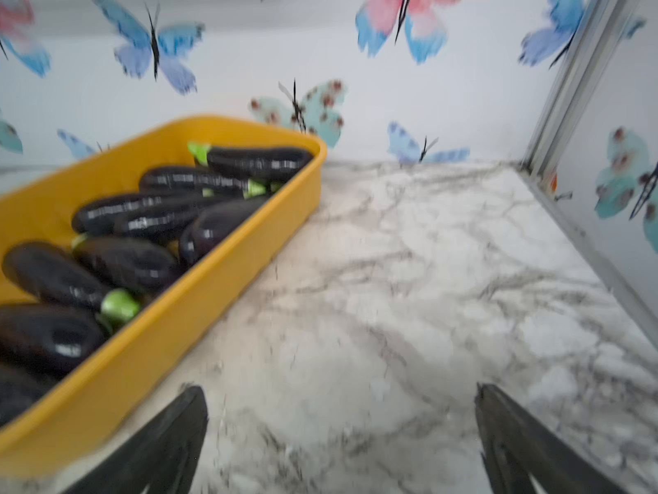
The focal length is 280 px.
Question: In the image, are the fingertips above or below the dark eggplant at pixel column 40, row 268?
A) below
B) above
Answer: A) below

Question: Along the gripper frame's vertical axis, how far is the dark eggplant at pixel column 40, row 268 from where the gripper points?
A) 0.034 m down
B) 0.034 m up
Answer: A) 0.034 m down

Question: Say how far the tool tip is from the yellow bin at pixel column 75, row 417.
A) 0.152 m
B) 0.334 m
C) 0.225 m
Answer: A) 0.152 m

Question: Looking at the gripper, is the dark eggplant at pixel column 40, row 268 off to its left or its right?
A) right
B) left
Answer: B) left

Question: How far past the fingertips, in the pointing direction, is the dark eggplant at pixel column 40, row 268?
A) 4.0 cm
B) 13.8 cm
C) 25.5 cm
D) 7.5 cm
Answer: B) 13.8 cm

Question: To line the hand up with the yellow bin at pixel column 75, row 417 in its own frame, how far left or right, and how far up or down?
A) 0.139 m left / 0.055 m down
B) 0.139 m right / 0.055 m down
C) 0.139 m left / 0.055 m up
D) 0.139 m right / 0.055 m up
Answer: A) 0.139 m left / 0.055 m down

